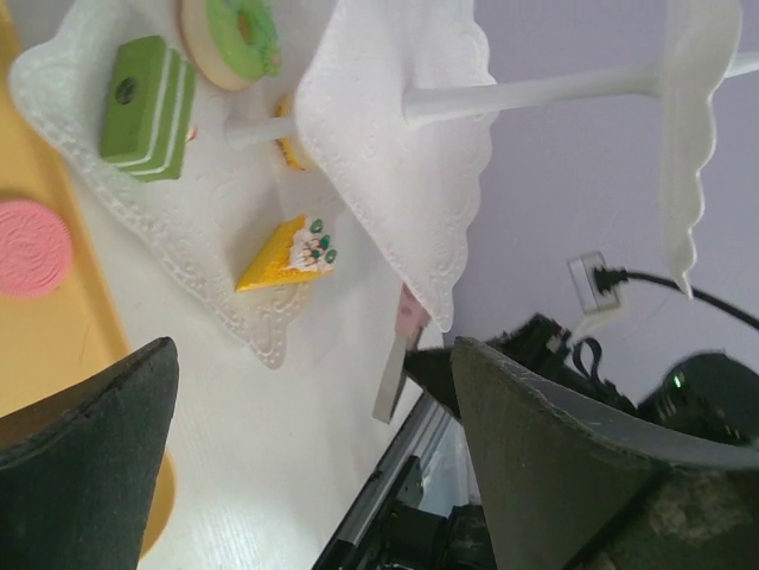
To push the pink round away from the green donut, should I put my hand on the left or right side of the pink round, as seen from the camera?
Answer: right
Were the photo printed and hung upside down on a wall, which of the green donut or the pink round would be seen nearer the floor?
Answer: the green donut
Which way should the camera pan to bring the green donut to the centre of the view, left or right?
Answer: left
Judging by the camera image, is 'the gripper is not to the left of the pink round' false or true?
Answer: true
